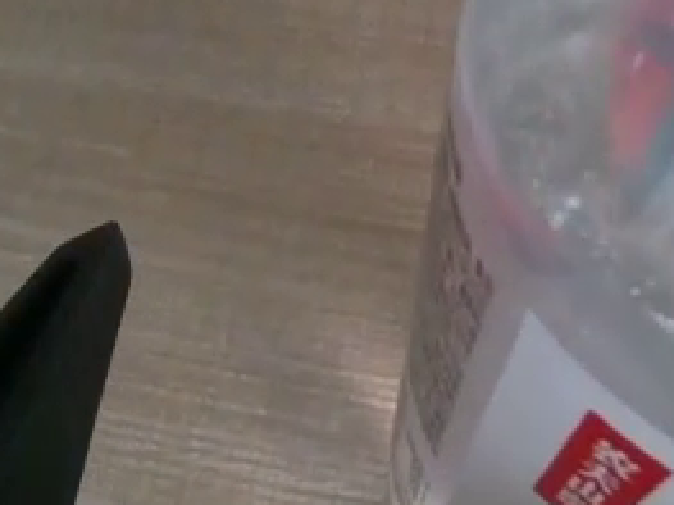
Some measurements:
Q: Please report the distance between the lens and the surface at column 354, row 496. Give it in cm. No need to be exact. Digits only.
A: 19
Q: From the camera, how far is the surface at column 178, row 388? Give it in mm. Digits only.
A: 205
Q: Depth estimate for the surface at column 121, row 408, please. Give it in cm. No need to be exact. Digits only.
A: 20
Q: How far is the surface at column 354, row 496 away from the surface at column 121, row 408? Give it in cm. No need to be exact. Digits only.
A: 6
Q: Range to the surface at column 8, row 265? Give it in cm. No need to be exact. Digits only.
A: 22
